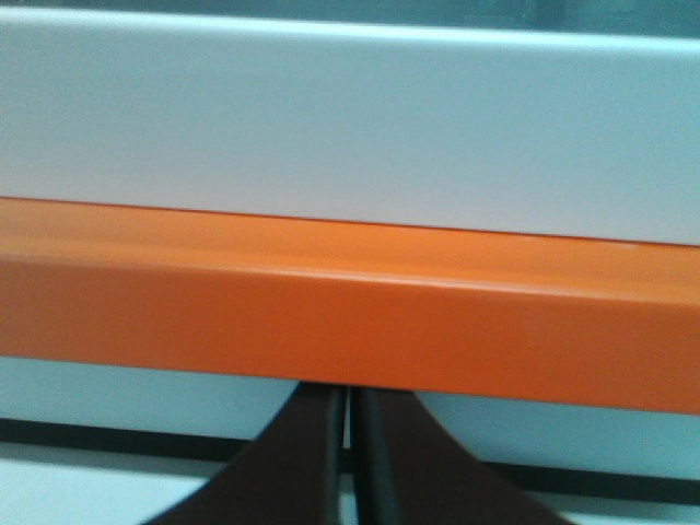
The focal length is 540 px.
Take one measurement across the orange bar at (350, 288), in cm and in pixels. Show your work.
Actual span ≈ 3.0 cm
Edge pixels: (344, 382), (355, 230)
Span in the image = sqrt((355 - 344)^2 + (382 - 230)^2) = 152 px
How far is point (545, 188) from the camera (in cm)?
10.2
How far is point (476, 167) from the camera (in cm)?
10.2
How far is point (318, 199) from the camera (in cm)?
10.9
